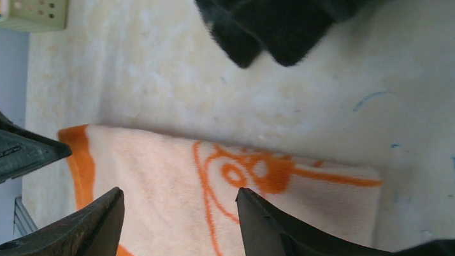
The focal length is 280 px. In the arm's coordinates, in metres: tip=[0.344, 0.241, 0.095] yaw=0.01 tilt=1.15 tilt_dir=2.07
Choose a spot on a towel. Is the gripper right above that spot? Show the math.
Towel: at (179, 175)
Going straight down, the gripper lands at: (256, 188)
Offset right in the picture ~ -0.062 m
Offset up in the picture ~ 0.009 m
Picture right, in the arm's axes = (cos(yaw), sin(yaw)) = (cos(0.01), sin(0.01)) = (1.000, 0.010)
Picture up, in the arm's axes = (-sin(yaw), cos(yaw)) = (-0.010, 1.000)
Move = offset right * picture right + offset up * picture up = -0.062 * (1.000, 0.010) + 0.009 * (-0.010, 1.000) = (-0.062, 0.008) m
Target = tip + move = (0.344, 0.241) + (-0.062, 0.008) = (0.282, 0.249) m
Distance to move = sqrt((-0.062)**2 + 0.008**2) = 0.063 m
Lined up (within 0.02 m)? 0.063 >= 0.02, so no
